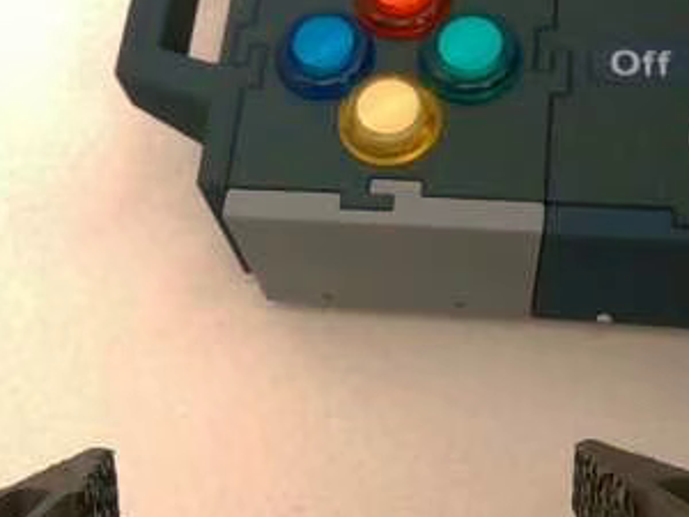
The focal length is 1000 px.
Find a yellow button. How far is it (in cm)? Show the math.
Position in the image: (389, 113)
Edges: (341, 120), (442, 120)
Apparent size = 442 − 341 = 101 px
Physical size ≈ 3.2 cm
Depth = focal length × physical size ÷ apparent size = 1000 × 3.2 ÷ 101 = 31.7 cm
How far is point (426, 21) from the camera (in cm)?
32.5
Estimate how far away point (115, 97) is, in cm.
44.8
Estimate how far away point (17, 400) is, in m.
0.403
